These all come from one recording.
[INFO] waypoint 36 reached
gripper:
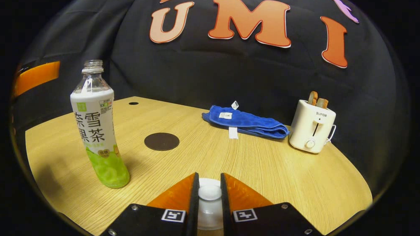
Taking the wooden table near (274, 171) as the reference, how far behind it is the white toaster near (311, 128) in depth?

59 mm.

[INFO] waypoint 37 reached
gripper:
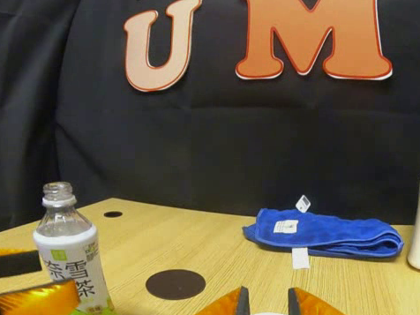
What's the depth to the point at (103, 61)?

936 mm.

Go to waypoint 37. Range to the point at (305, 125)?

619 mm.

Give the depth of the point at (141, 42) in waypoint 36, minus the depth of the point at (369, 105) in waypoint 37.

104 mm.

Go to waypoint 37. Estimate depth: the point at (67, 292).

179 mm.

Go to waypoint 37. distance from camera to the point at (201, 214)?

777 mm.

